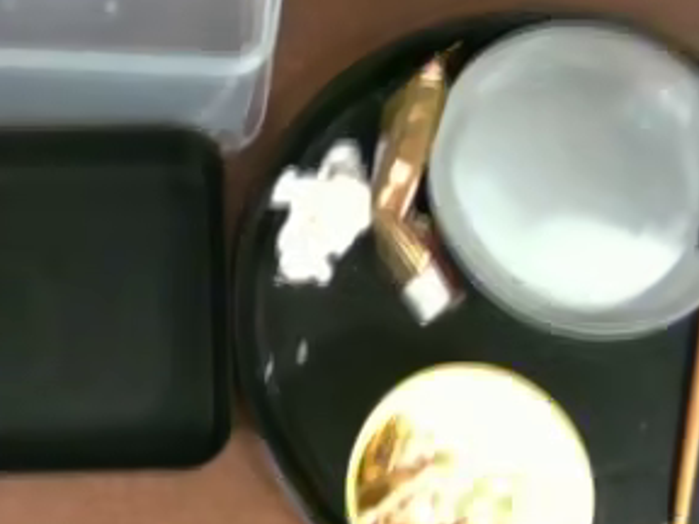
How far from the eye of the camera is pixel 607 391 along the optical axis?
1.527 ft

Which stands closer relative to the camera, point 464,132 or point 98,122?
point 98,122

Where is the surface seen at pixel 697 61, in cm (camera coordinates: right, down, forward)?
(21.1, -12.2, 52.1)

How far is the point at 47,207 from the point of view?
44.2 cm

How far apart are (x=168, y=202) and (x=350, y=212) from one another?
0.107 meters

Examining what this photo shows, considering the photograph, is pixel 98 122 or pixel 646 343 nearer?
pixel 98 122

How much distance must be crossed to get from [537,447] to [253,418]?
0.146m

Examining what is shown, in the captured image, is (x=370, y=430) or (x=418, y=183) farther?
(x=418, y=183)

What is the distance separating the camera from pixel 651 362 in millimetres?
475

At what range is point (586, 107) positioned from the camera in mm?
512

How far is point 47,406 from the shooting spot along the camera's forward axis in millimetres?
412

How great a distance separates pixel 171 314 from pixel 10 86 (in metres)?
0.148

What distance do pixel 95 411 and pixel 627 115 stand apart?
14.38 inches

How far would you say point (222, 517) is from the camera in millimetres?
414

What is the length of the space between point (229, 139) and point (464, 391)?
0.197 m

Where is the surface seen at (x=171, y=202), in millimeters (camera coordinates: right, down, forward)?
(-105, -35, 455)

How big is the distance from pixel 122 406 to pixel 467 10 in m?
0.329

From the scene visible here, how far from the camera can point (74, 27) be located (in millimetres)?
476

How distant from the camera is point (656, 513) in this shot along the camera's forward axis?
451 mm

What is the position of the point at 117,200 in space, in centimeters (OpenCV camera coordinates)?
(-13.6, -3.6, 45.0)

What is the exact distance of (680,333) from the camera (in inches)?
19.00
